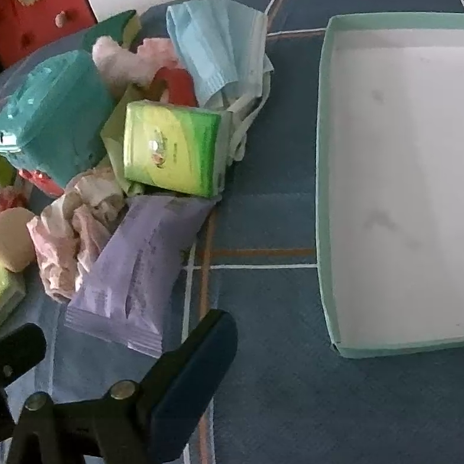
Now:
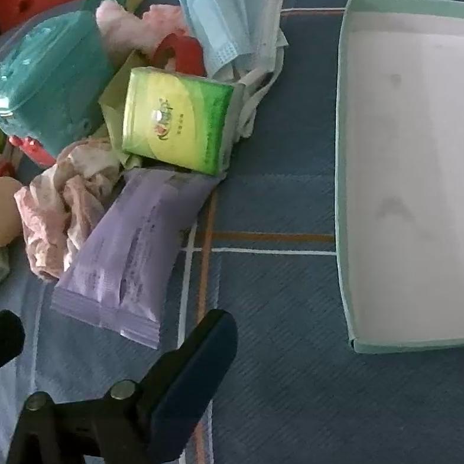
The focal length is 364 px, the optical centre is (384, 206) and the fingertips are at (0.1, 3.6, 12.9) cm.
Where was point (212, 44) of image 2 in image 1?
[201, 75]
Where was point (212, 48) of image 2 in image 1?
[201, 79]
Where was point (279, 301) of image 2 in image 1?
[275, 312]
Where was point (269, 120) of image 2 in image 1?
[261, 142]
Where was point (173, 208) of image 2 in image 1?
[172, 230]
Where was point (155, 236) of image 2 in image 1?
[156, 257]
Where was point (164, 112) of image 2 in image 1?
[159, 142]
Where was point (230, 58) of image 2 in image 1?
[218, 87]
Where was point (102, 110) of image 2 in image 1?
[104, 142]
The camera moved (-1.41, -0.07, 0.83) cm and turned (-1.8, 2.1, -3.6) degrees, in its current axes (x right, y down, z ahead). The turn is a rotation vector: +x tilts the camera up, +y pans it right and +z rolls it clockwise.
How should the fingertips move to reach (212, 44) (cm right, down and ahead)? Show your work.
In image 1: (201, 75)
Lens distortion: large, but it mostly cancels out here
With the camera's turn undone = (201, 75) rotated by (1.8, -2.1, 3.6) degrees = (191, 47)
Disparity in x = 191 − 212 = -21 px
Pixels from centre = 191 − 384 = -193 px
Depth = (focal length × move right − pixels from centre × move ahead) ÷ disparity = (364 × (-1.41) − (-193) × 0.83) ÷ (-21) = (-513.24 − (-160.19)) ÷ (-21) = -353.05 ÷ (-21) = 16.8 cm
Right of the camera ≈ -9.4 cm
Down from the camera ≈ -8.8 cm
From the fingertips = (right, down, depth) − fingertips = (-9.4, -8.8, 16.8) − (0.1, 3.6, 12.9) = (-9.5, -12.4, 3.9) cm
Between the fingers? no
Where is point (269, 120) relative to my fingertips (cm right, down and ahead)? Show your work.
In image 1: (261, 142)
Lens distortion: small
With the camera's turn undone = (261, 142) rotated by (1.8, -2.1, 3.6) degrees = (250, 121)
Disparity in x = 250 − 269 = -19 px
Pixels from centre = 250 − 384 = -134 px
Depth = (focal length × move right − pixels from centre × move ahead) ÷ disparity = (364 × (-1.41) − (-134) × 0.83) ÷ (-19) = (-513.24 − (-111.22)) ÷ (-19) = -402.02 ÷ (-19) = 21.2 cm
Right of the camera ≈ -7.1 cm
Down from the camera ≈ -5.3 cm
From the fingertips = (right, down, depth) − fingertips = (-7.1, -5.3, 21.2) − (0.1, 3.6, 12.9) = (-7.2, -8.9, 8.3) cm
Between the fingers? no
